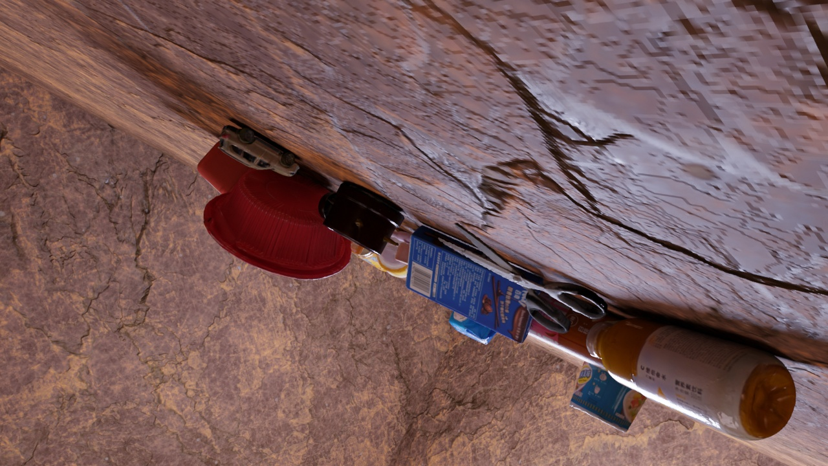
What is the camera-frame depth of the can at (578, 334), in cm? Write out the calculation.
Opposite edges: (538, 293), (619, 319)
Physical span across the line of sight ~ 9.5 cm
Span in pixels = sqrt((619 - 538)**2 + (319 - 293)**2) = 85 px
Focal length ~ 590 px
Distance from the camera = focal length * physical span / span in pixels = 590 * 9.5 / 85 = 65.9 cm
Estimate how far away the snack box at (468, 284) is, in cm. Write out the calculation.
Opposite edges: (408, 258), (532, 319)
Physical span across the line of sight ~ 15.8 cm
Span in pixels = sqrt((532 - 408)**2 + (319 - 258)**2) = 138 px
Distance from the camera = focal length * physical span / span in pixels = 590 * 15.8 / 138 = 67.6 cm
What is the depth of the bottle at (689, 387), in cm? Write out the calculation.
Opposite edges: (587, 335), (792, 412)
Physical span across the line of sight ~ 18.7 cm
Span in pixels = sqrt((792 - 587)**2 + (412 - 335)**2) = 219 px
Distance from the camera = focal length * physical span / span in pixels = 590 * 18.7 / 219 = 50.4 cm
